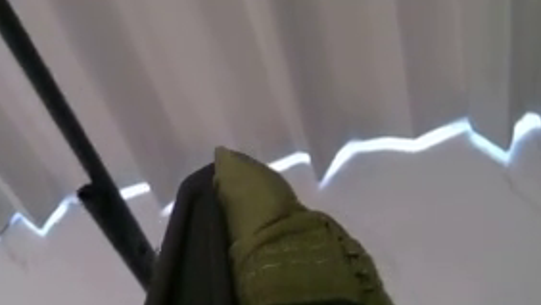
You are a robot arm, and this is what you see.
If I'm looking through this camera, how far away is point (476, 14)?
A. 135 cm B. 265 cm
A.
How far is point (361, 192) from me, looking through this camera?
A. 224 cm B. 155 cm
B.
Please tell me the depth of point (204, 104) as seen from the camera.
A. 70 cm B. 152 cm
B.
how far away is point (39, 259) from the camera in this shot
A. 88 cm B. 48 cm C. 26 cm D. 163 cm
D.
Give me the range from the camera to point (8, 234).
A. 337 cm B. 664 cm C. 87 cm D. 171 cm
D.
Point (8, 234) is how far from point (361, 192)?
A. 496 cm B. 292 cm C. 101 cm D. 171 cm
C.
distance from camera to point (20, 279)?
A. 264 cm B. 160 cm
B.
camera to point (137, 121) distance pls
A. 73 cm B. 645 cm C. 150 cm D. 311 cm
C.
